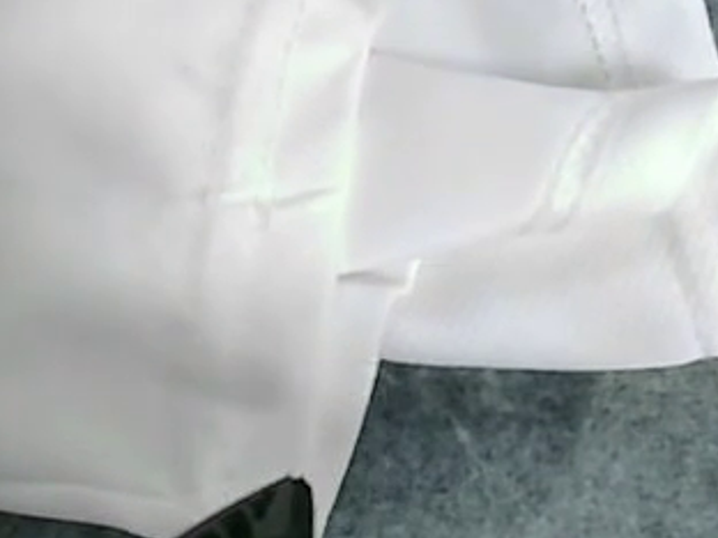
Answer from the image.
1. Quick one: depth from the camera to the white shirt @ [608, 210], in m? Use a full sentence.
The white shirt @ [608, 210] is at a depth of 0.156 meters.
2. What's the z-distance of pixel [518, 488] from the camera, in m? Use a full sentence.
The camera sees pixel [518, 488] at a depth of 0.155 meters.
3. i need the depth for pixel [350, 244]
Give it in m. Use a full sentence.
Pixel [350, 244] is at a depth of 0.158 meters.
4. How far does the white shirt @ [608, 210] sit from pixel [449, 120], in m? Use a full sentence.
The straight-line distance between pixel [449, 120] and the white shirt @ [608, 210] is 0.028 meters.
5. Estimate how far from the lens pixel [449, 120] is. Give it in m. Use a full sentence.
Seen from the camera, pixel [449, 120] lies at a depth of 0.163 meters.
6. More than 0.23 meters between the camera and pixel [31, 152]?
No
